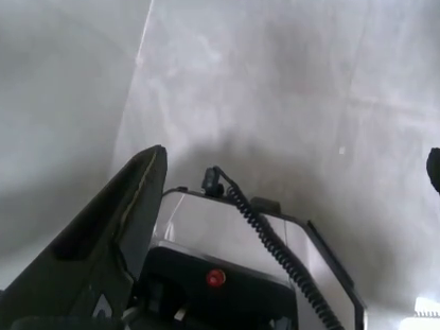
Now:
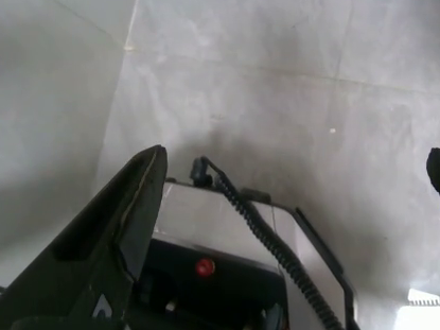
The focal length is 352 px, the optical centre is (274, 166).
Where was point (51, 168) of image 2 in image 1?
[62, 179]
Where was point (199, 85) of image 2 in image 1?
[210, 99]
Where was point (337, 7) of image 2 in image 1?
[350, 25]
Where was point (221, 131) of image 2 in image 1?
[231, 144]
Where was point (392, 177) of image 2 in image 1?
[402, 199]
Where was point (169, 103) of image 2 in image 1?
[179, 116]
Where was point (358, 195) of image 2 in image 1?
[367, 216]
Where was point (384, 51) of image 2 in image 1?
[396, 71]
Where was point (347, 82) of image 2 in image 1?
[358, 101]
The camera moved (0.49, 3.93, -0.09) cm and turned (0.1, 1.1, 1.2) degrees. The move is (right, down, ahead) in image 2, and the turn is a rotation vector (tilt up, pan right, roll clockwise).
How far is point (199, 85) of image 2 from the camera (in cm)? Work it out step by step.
Match in image 1: (210, 99)
Lens distortion: small
With the camera's turn undone = (210, 99) rotated by (-0.1, -1.1, -1.2) degrees = (202, 101)
Disparity in y = 101 − 85 = 16 px
Pixels from centre = 101 − 166 = -65 px
Depth = (focal length × move down − pixels from centre × move ahead) ÷ disparity = (352 × 3.93 − (-65) × (-0.09)) ÷ 16 = (1383.36 − 5.85) ÷ 16 = 1377.51 ÷ 16 = 86.1 cm
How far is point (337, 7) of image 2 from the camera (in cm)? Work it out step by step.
Match in image 1: (350, 25)
Lens distortion: small
With the camera's turn undone = (350, 25) rotated by (-0.1, -1.1, -1.2) degrees = (340, 25)
Disparity in y = 25 − 7 = 18 px
Pixels from centre = 25 − 166 = -141 px
Depth = (focal length × move down − pixels from centre × move ahead) ÷ disparity = (352 × 3.93 − (-141) × (-0.09)) ÷ 18 = (1383.36 − 12.69) ÷ 18 = 1370.67 ÷ 18 = 76.1 cm
